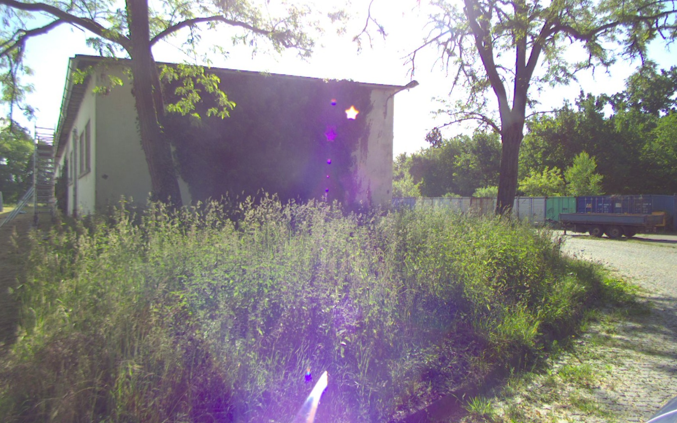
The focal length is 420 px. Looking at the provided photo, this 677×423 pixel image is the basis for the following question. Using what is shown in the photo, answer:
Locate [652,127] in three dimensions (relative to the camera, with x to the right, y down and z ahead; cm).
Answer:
(3938, -1020, 5460)

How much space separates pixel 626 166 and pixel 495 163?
18.2 metres

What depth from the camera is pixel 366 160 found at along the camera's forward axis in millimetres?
15011

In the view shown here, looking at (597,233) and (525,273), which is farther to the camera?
(597,233)

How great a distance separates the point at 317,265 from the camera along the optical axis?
14.1 feet

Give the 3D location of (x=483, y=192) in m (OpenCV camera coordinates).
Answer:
(16.34, -2.11, 48.12)

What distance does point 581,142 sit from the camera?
49908 mm

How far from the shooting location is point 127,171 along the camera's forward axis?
10.4 m

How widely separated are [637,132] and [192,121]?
56262mm

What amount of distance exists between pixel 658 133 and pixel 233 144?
53802 millimetres

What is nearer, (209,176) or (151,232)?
(151,232)

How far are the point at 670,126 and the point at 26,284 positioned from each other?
60.0 meters

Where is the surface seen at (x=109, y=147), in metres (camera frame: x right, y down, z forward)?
(-5.65, -1.52, 10.12)

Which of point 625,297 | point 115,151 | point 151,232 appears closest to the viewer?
point 151,232

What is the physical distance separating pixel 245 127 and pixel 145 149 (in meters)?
4.24

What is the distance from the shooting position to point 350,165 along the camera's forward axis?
14380 millimetres

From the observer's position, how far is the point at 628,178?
55700 mm

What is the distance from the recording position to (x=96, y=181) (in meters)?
9.97

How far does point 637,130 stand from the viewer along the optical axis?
50.6m

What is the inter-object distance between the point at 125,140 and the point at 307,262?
8.31 meters

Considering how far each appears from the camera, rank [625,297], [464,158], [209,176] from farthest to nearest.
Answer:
[464,158]
[209,176]
[625,297]

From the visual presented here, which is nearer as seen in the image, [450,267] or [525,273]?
[450,267]

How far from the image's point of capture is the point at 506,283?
618cm
